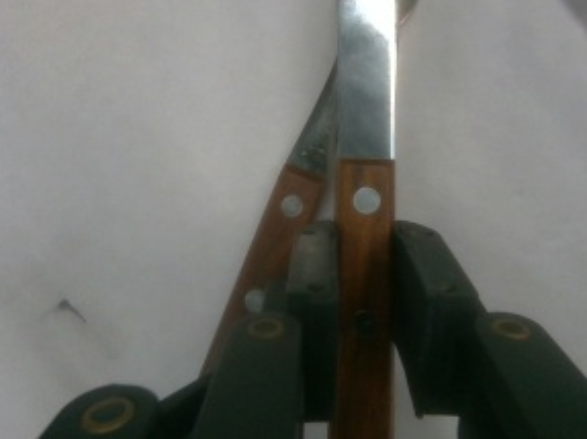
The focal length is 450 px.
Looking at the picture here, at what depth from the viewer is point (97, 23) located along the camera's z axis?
137mm

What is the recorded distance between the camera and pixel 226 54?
13.4 cm

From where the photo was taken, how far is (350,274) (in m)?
0.087

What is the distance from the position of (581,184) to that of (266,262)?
96 millimetres

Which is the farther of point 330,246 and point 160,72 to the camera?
point 160,72

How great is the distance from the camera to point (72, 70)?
13.7 centimetres

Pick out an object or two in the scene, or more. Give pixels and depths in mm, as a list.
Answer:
- knife (365,115): 89 mm
- matching handle (275,227): 118 mm

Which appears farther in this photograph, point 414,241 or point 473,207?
point 473,207

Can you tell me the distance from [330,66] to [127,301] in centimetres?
9.2

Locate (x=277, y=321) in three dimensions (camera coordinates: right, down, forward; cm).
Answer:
(-0.2, 1.6, 6.9)

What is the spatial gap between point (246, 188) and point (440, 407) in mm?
82

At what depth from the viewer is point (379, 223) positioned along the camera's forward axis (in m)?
0.087

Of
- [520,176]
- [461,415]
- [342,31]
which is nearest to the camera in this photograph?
[461,415]

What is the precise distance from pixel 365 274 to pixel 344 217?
0.039 feet

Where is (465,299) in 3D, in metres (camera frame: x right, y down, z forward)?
(0.027, 0.013, 0.068)

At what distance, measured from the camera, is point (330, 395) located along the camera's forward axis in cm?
7.1

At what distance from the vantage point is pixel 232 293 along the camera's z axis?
130mm

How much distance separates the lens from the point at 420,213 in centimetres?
12.9
